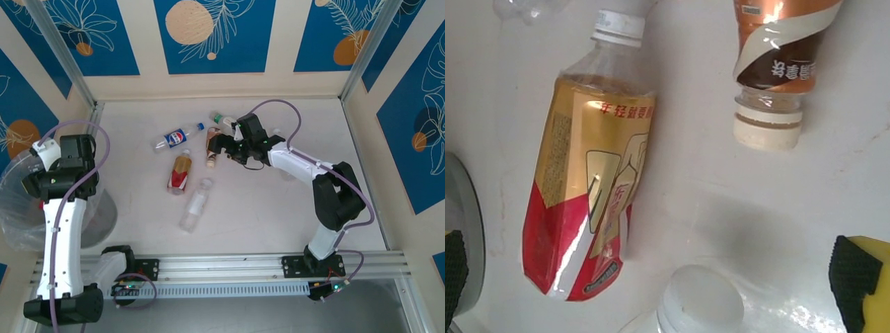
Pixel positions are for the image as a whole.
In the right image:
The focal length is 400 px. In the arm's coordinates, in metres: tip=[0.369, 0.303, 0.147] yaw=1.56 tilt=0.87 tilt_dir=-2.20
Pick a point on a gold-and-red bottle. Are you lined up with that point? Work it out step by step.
Gold-and-red bottle: at (588, 190)
Where the gripper would land, going straight down: (838, 179)
Offset right in the picture: about -0.120 m
Offset up in the picture: about -0.015 m
Picture right, in the arm's axes = (cos(yaw), sin(yaw)) = (cos(1.56), sin(1.56)) = (0.011, 1.000)
Picture up, in the arm's axes = (-sin(yaw), cos(yaw)) = (-1.000, 0.011)
Move = offset right * picture right + offset up * picture up = -0.120 * (0.011, 1.000) + (-0.015) * (-1.000, 0.011) = (0.014, -0.120) m
Goal = tip + move = (0.369, 0.303) + (0.014, -0.120) = (0.383, 0.183) m
Distance to move = sqrt(0.014^2 + (-0.120)^2) = 0.121 m
Lined up (within 0.02 m)? 0.121 >= 0.02, so no
